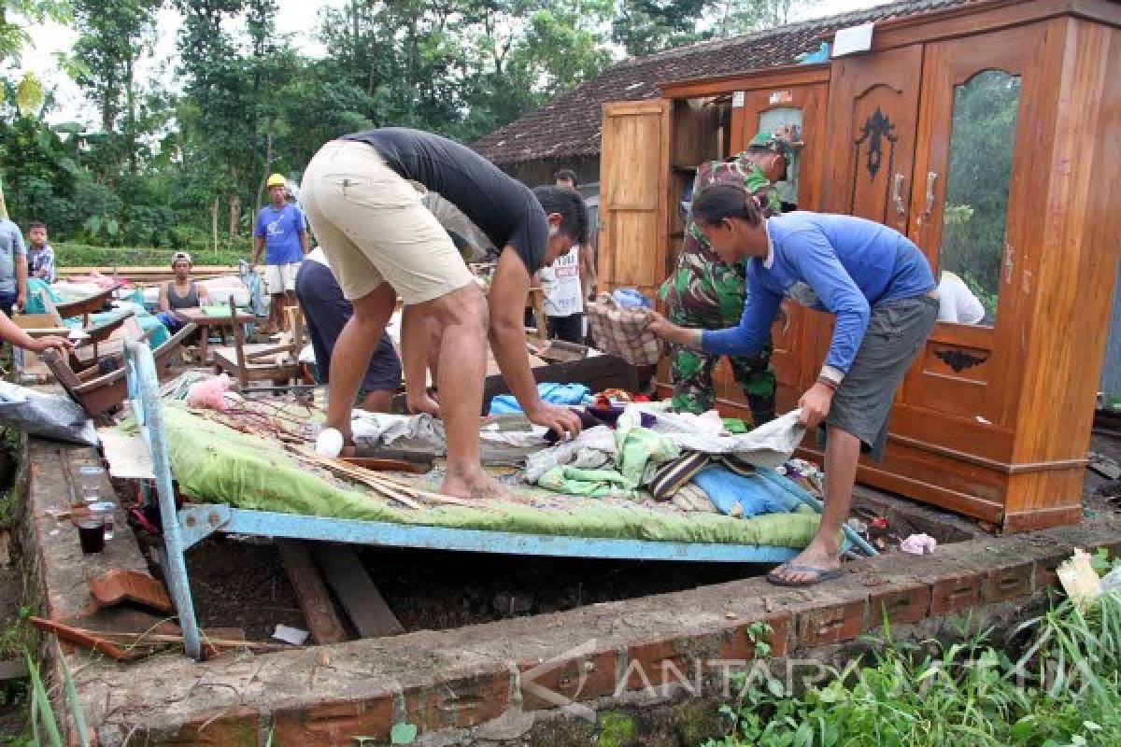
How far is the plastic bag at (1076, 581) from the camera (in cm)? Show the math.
Edges: (1074, 549), (1097, 599)
Physical size ≈ 21.1 cm
Size in the image = sqrt((1097 - 1074)^2 + (599 - 549)^2) = 55 px
Focal length ≈ 870 px
Distance from the camera = focal length * physical size / size in the image = 870 * 21.1 / 55 = 333.8 cm
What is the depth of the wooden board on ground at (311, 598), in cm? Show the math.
Edges: (286, 539), (333, 643)
Physical size ≈ 39.5 cm
Size in the image = sqrt((333 - 286)^2 + (643 - 539)^2) = 114 px
Distance from the camera = focal length * physical size / size in the image = 870 * 39.5 / 114 = 301.4 cm
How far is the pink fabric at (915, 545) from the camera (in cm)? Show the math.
Edges: (899, 544), (937, 544)
Physical size ≈ 15.4 cm
Size in the image = 937 - 899 = 38 px
Distance from the camera = focal length * physical size / size in the image = 870 * 15.4 / 38 = 352.6 cm
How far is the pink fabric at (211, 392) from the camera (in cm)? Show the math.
Edges: (187, 392), (229, 392)
Physical size ≈ 17.7 cm
Size in the image = 229 - 187 = 42 px
Distance from the camera = focal length * physical size / size in the image = 870 * 17.7 / 42 = 366.6 cm
